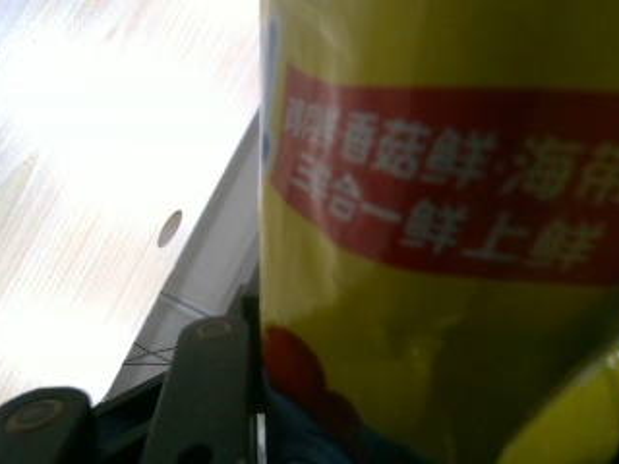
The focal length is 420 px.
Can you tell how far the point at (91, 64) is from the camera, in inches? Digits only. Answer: 10.0
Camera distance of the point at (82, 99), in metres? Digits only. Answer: 0.261
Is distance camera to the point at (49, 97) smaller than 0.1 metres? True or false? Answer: false
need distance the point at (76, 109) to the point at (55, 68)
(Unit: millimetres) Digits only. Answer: 33
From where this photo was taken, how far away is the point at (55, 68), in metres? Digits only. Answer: 0.231
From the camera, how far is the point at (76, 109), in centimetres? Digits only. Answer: 26.1
